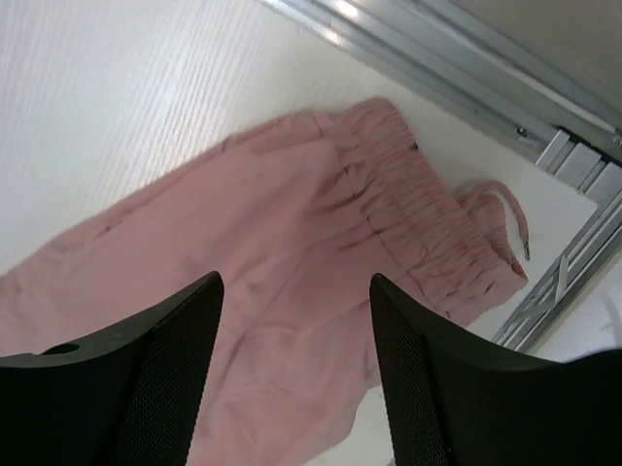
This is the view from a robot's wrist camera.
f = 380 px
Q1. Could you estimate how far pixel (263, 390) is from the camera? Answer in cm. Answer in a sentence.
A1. The depth of pixel (263, 390) is 28.7 cm.

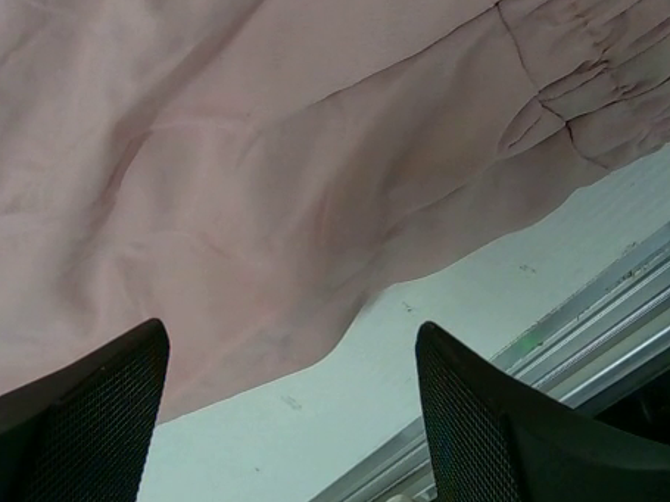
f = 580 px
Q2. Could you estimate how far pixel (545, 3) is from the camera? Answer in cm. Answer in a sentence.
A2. The depth of pixel (545, 3) is 18.1 cm.

